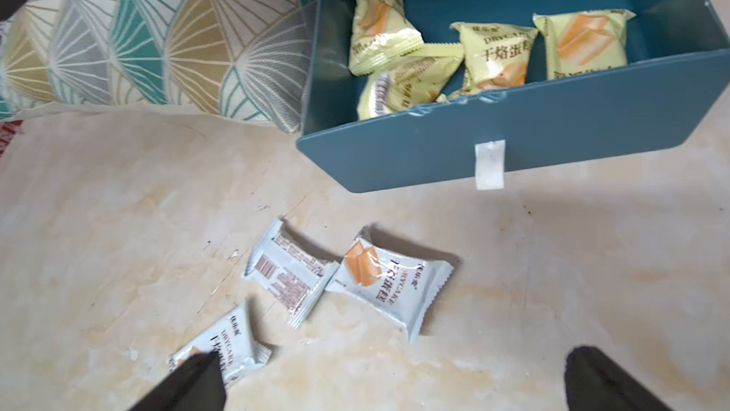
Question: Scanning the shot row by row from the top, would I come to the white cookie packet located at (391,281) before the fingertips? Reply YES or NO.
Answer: YES

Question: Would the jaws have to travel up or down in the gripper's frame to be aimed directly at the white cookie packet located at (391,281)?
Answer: Down

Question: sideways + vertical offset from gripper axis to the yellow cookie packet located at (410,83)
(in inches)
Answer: Right: 0.4 inches / up: 1.2 inches

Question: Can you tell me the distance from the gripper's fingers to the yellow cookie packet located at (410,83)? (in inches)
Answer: Approx. 6.4 inches

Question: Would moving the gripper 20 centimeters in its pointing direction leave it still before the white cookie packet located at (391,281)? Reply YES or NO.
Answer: NO

